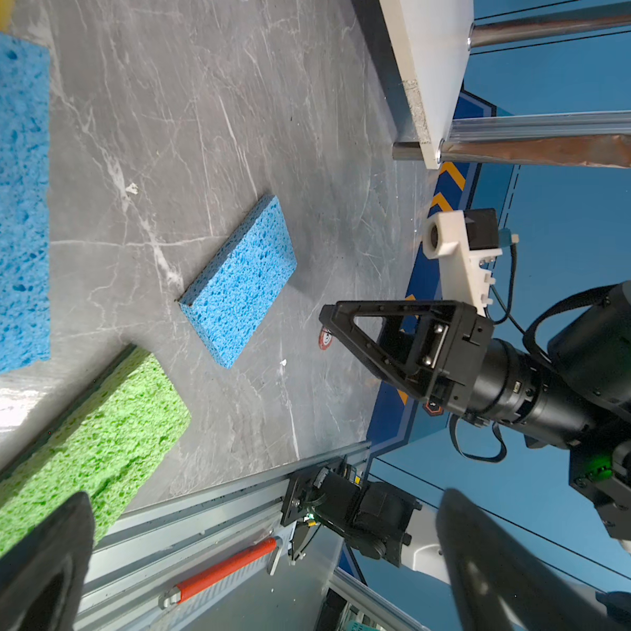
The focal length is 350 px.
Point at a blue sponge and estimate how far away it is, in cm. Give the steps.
Pixel: (228, 298)
Edge pixels: (201, 339), (283, 216)
Apparent span = sqrt((283 - 201)^2 + (339 - 216)^2) = 148 px
Real span ≈ 12.3 cm
Depth = focal length * real span / apparent span = 350 * 12.3 / 148 = 29.1 cm
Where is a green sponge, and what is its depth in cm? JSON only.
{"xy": [98, 454], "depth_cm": 20.3}
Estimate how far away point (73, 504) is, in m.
0.085
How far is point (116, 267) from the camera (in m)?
0.207
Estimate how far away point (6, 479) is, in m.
0.176
